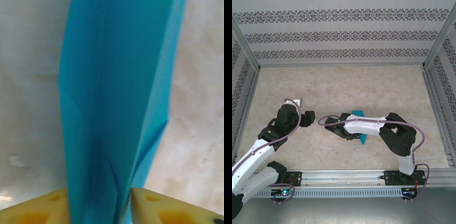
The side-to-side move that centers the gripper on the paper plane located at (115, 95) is 0.3 inches right.
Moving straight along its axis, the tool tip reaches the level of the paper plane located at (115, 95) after 1.6 inches.
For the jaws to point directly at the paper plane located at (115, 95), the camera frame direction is up.
